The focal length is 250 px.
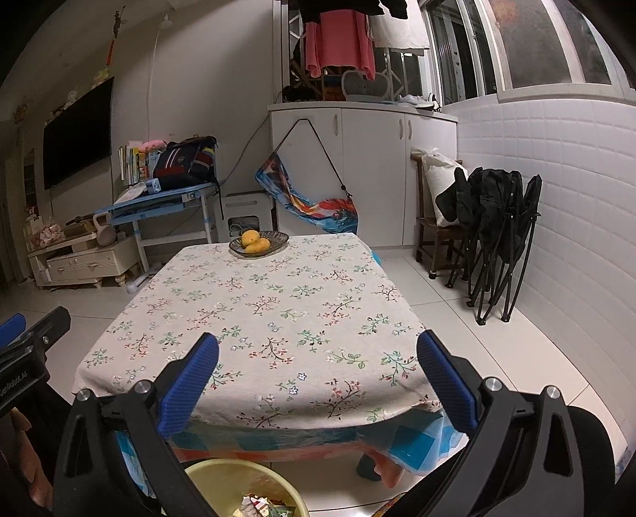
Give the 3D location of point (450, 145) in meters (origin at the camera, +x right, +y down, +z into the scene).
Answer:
(0.859, -0.792, 1.280)

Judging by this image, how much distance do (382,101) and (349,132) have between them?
1.236 ft

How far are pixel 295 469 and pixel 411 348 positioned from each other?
18.13 inches

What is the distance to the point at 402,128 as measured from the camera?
4.050 feet

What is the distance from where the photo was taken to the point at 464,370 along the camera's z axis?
7.1 cm

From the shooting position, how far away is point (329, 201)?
1360 millimetres

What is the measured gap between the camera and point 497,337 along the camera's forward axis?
79.1 cm

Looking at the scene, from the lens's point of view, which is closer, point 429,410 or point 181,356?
point 429,410

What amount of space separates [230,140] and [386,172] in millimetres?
1030

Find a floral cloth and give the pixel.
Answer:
(258, 318)

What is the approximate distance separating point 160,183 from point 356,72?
1418mm

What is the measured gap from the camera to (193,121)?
1306 mm

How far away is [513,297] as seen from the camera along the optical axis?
0.855 metres

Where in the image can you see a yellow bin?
(223, 477)

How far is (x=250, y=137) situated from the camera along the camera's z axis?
1.403 meters

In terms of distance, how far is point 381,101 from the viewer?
135.2 cm

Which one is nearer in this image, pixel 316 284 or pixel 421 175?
pixel 316 284

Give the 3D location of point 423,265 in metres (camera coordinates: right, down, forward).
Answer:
(0.671, -0.008, 1.454)

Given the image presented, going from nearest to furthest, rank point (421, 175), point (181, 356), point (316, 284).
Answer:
point (181, 356)
point (316, 284)
point (421, 175)
